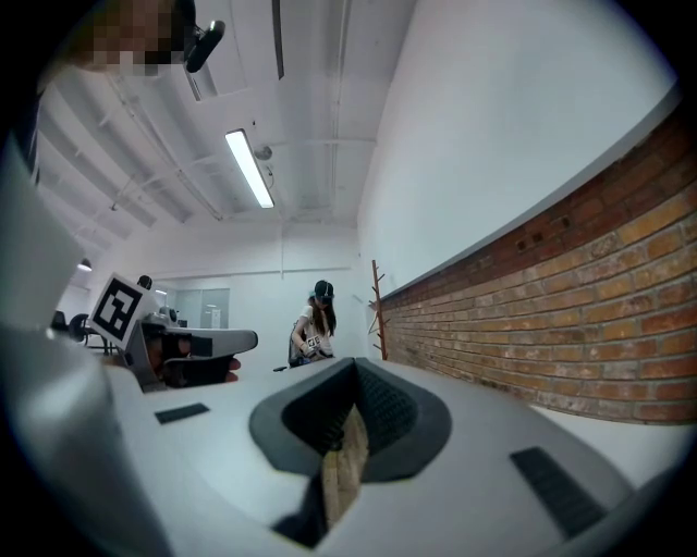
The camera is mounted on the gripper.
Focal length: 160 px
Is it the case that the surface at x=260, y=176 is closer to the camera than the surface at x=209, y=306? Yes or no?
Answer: Yes.
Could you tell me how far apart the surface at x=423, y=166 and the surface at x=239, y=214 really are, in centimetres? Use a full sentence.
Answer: The direct distance between the surface at x=423, y=166 and the surface at x=239, y=214 works out to 358 cm.
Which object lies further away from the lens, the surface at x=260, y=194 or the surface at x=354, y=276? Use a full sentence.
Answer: From the camera's viewpoint, the farther of the surface at x=260, y=194 and the surface at x=354, y=276 is the surface at x=354, y=276.
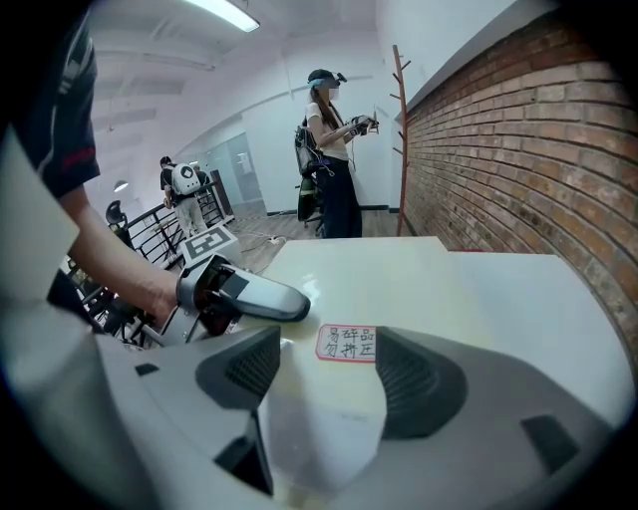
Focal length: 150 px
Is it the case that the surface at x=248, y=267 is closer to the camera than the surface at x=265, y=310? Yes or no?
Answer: No.
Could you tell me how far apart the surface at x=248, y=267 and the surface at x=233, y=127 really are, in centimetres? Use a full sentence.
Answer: The direct distance between the surface at x=248, y=267 and the surface at x=233, y=127 works out to 301 cm.
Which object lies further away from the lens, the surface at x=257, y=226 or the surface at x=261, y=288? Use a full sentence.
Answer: From the camera's viewpoint, the farther of the surface at x=257, y=226 and the surface at x=261, y=288 is the surface at x=257, y=226.
